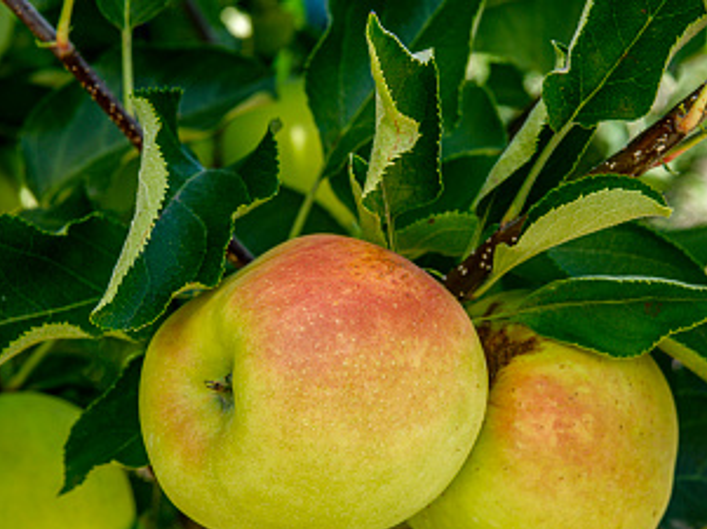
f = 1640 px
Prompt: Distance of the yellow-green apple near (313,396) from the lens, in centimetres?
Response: 35.4

